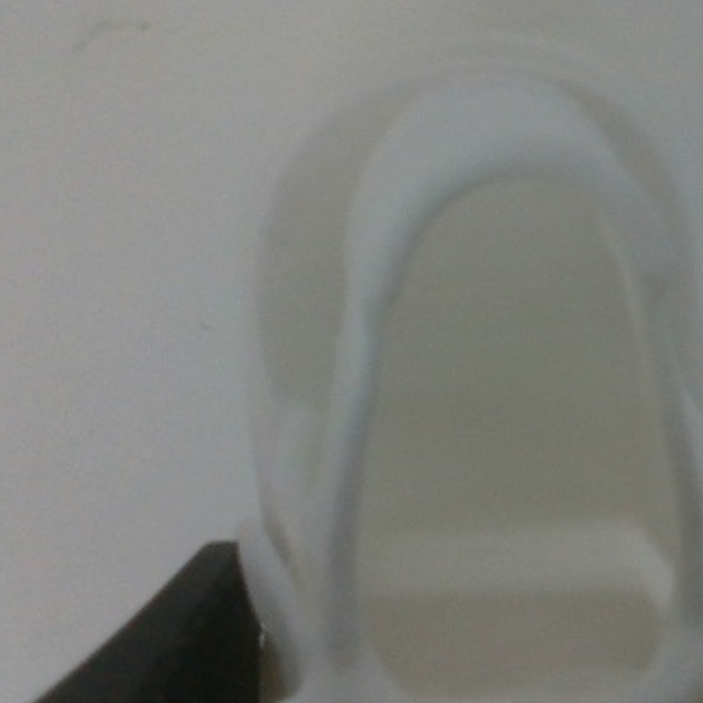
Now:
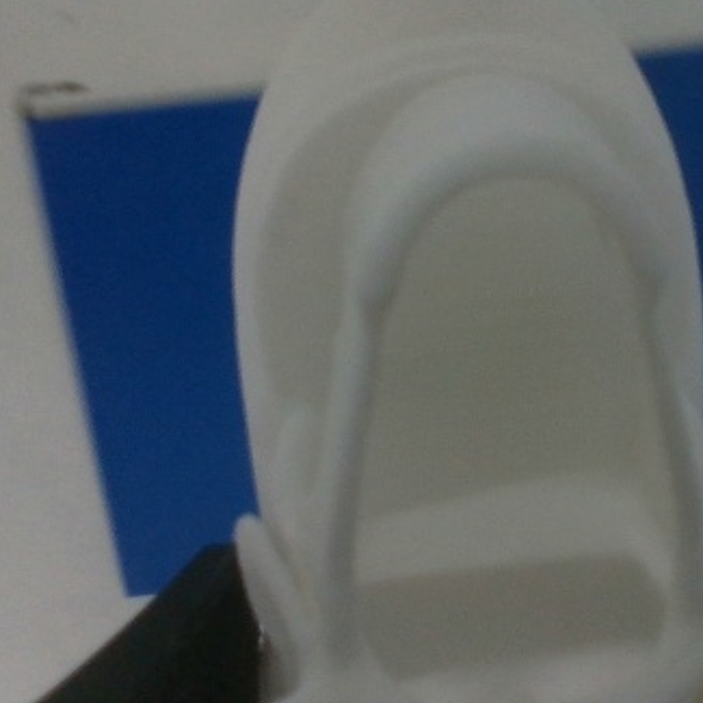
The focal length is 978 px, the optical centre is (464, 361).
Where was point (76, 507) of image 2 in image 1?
out of view
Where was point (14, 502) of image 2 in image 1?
out of view
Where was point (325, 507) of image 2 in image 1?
moved
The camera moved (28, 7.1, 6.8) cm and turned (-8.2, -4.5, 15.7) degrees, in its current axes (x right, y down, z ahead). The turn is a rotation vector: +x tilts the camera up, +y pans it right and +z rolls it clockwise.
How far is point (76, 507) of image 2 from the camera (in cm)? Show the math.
Match in image 1: out of view, so can't triangulate
Estimated depth ≈ 20.3 cm
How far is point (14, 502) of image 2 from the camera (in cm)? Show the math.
Match in image 1: out of view, so can't triangulate
Estimated depth ≈ 20.2 cm
